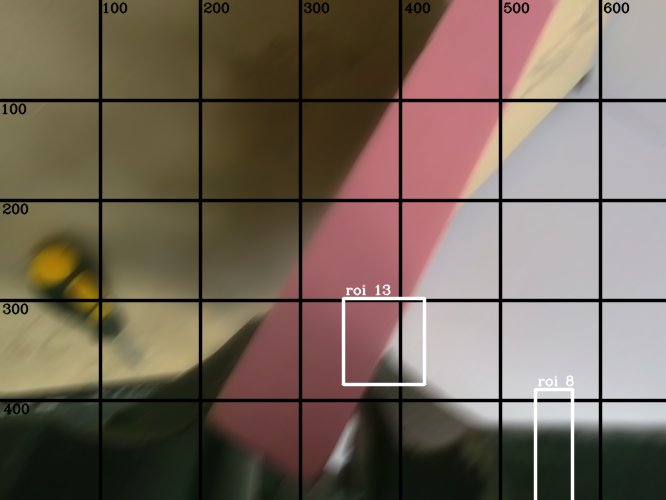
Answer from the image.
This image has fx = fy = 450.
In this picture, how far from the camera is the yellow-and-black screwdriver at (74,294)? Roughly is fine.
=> 24 cm
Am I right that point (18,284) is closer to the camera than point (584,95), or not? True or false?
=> true
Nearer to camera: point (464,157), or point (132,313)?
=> point (464,157)
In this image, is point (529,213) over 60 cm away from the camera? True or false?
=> true
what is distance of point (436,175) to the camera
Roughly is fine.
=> 9 cm
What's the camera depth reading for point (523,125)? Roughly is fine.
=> 72 cm
